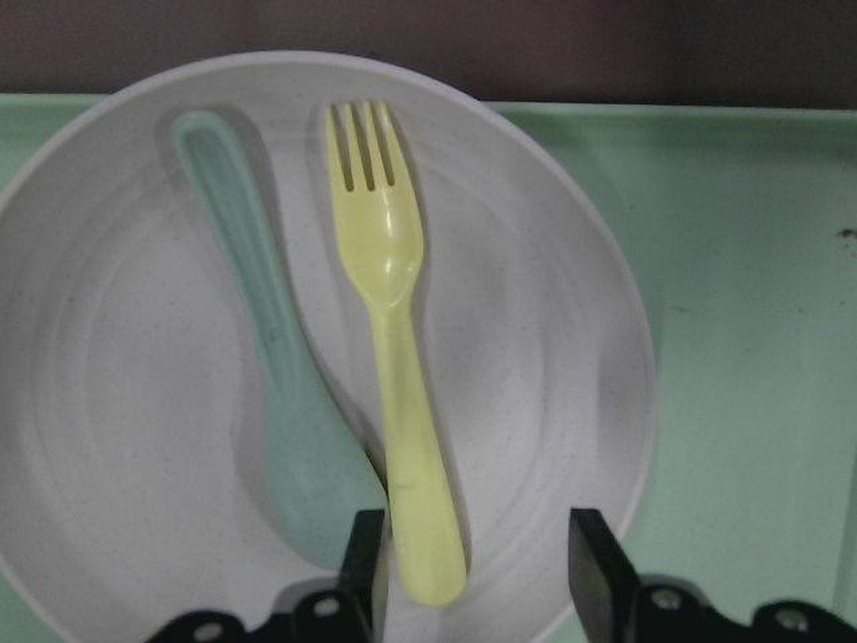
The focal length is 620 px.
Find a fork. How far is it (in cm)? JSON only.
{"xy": [372, 200], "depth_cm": 17.7}
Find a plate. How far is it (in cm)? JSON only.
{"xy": [135, 508], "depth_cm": 19.8}
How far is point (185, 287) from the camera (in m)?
0.186
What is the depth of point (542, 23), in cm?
18.5
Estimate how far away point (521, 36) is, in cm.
18.5
